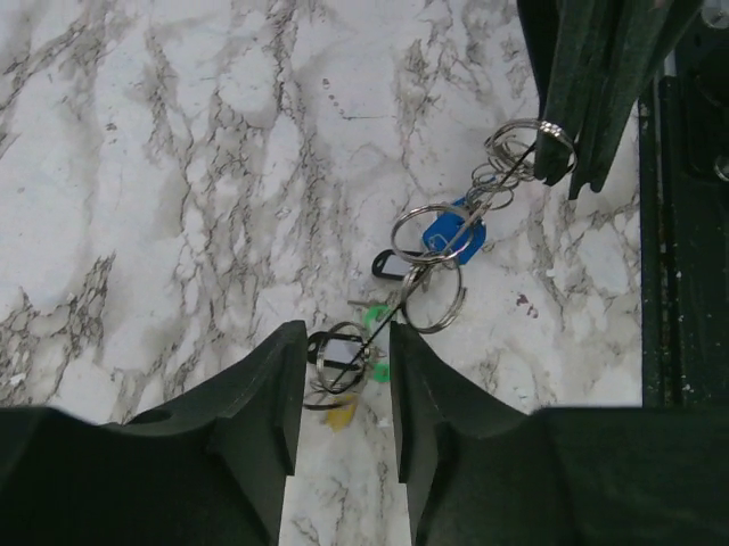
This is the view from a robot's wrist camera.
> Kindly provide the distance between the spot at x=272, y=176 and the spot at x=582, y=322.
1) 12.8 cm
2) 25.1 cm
2
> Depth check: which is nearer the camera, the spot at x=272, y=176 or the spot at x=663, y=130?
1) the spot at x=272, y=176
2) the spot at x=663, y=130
1
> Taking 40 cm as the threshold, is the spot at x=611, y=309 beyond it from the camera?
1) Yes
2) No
2
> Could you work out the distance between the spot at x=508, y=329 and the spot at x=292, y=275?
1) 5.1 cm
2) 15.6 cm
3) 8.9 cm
2
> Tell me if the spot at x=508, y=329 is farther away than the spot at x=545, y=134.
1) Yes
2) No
1
